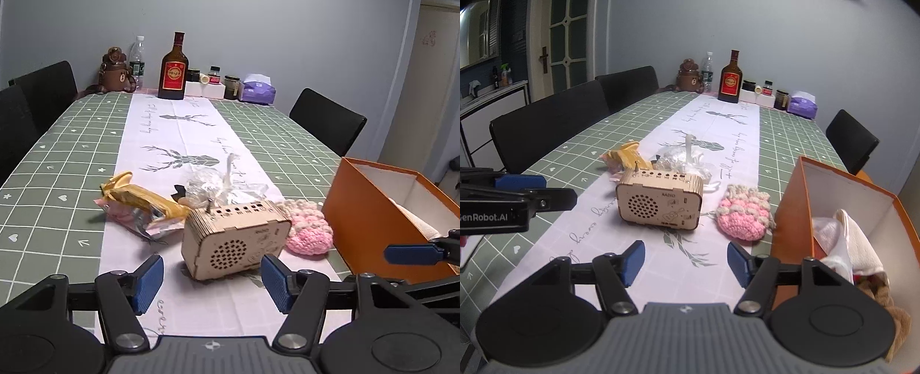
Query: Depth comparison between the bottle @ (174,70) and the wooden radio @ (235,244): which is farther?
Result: the bottle
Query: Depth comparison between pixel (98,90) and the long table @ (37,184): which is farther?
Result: pixel (98,90)
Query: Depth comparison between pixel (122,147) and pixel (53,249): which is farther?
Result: pixel (122,147)
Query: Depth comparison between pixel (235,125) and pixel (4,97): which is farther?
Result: pixel (235,125)
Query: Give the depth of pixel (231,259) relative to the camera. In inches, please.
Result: Estimated at 11.4 in.
